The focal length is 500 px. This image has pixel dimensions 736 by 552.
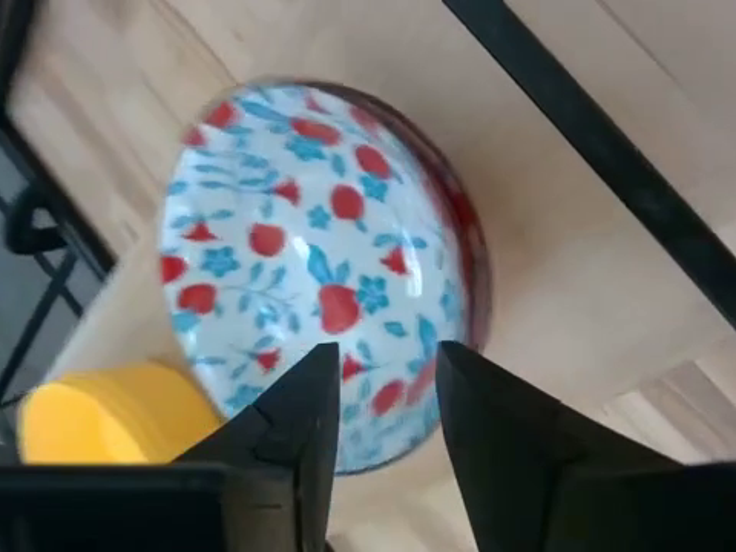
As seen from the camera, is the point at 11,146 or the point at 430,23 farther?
the point at 11,146

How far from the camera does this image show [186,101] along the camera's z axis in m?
0.421

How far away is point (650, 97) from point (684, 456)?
0.712ft

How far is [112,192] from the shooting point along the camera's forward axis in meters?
0.492

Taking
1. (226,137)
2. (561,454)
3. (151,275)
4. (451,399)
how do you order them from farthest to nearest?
(151,275), (226,137), (451,399), (561,454)

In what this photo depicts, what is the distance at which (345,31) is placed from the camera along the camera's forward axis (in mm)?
190

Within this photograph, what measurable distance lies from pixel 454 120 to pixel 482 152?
0.015 metres

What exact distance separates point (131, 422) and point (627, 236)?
0.227m

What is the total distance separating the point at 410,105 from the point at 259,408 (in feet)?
0.473

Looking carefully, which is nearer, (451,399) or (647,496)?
(647,496)

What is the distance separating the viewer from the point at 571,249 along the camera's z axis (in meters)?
0.174

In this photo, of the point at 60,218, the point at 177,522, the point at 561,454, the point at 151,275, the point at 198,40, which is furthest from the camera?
the point at 60,218

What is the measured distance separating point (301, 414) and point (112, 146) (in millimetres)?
493

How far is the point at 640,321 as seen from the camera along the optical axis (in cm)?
17.0

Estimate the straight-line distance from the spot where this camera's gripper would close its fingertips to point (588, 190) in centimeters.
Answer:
10.1

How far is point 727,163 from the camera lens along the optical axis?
0.269 metres

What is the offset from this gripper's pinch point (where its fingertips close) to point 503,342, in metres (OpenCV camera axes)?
(0.047, 0.006, 0.084)

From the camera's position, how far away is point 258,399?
7.6cm

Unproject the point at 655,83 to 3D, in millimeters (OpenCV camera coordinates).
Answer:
(155, -104, 274)

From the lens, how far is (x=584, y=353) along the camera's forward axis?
0.594 feet

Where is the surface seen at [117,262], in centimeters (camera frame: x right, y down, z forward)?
(-26.6, -1.4, 51.4)

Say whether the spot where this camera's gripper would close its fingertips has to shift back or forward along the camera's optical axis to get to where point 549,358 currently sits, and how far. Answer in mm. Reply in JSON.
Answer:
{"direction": "forward", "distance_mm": 77}

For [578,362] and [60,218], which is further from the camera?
[60,218]

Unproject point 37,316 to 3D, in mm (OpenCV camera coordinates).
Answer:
(-1506, 185, 2180)

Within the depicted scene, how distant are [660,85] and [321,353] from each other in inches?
10.61

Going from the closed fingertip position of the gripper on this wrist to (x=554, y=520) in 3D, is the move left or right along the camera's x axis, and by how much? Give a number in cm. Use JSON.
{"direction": "right", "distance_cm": 1.7}

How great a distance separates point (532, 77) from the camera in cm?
14.9
